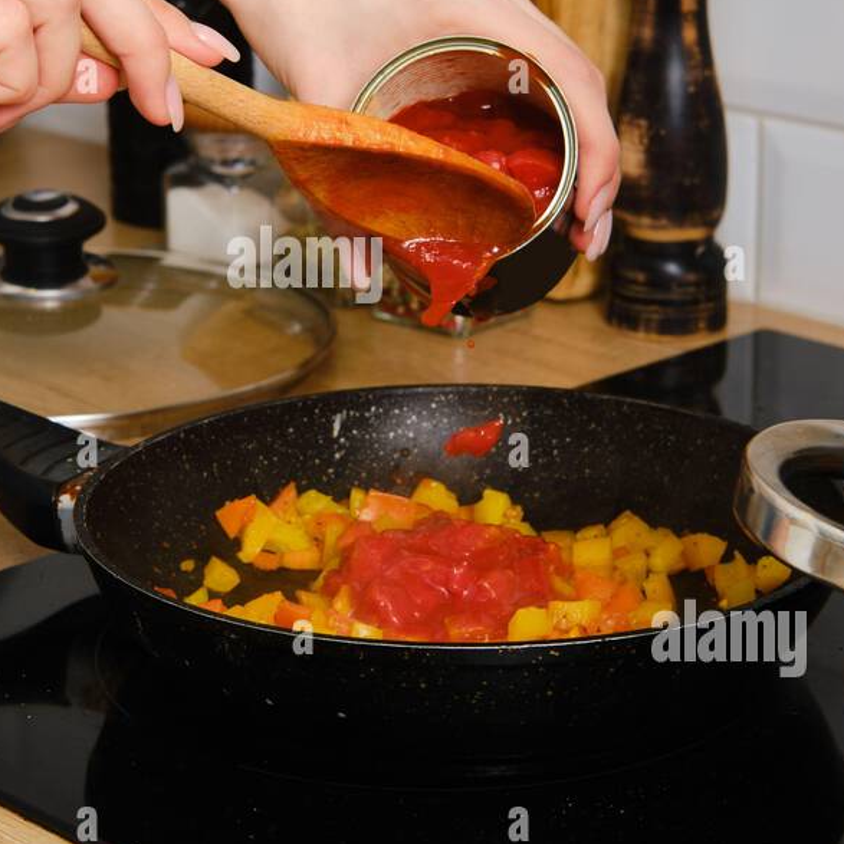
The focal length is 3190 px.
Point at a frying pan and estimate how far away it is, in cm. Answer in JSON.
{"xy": [331, 457], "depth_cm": 114.5}
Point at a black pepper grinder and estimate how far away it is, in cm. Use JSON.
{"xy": [672, 48], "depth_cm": 132.5}
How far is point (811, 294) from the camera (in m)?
1.388
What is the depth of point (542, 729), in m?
0.949
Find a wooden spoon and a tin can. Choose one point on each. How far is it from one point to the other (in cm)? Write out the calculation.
Wooden spoon: at (361, 166), depth ≈ 106.8 cm
Tin can: at (511, 81), depth ≈ 108.8 cm
Difference in the image plane ≈ 5.9 cm
Depth difference = 108.8 − 106.8 = 2.0 cm
Straight-line distance = √(difference in the image plane² + depth difference²) = √(5.9² + 2.0²) = 6.2 cm
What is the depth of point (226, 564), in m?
1.103
